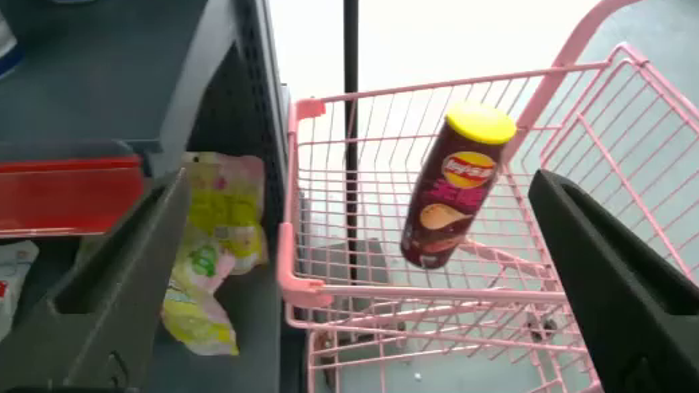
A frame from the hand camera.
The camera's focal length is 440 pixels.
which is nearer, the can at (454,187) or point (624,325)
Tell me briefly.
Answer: Looking at the can at (454,187) and point (624,325), the camera sits closer to point (624,325).
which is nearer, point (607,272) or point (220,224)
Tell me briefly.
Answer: Looking at point (607,272) and point (220,224), the camera sits closer to point (607,272).
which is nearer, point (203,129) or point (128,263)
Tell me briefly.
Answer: Looking at point (203,129) and point (128,263), the camera sits closer to point (128,263).
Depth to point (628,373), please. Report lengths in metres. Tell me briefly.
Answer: Point (628,373) lies at roughly 0.084 m from the camera.
